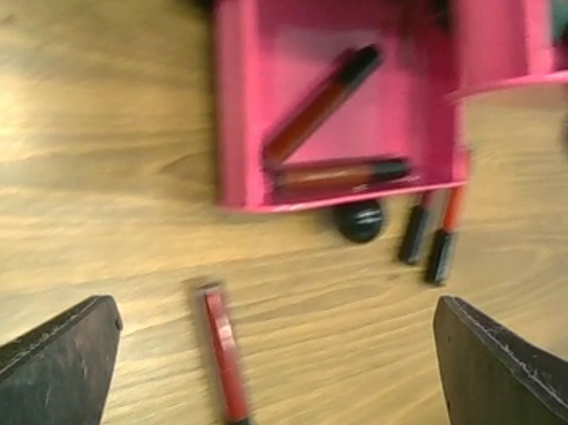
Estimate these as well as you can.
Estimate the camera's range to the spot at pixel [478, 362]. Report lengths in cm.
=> 11.5 centimetres
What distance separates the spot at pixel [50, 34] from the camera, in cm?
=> 24.9 centimetres
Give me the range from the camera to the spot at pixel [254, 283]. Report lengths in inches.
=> 12.6 inches
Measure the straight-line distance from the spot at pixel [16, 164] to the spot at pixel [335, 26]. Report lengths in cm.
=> 18.6 centimetres
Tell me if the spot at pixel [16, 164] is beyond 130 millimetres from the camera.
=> yes
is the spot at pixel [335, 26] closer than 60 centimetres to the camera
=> yes
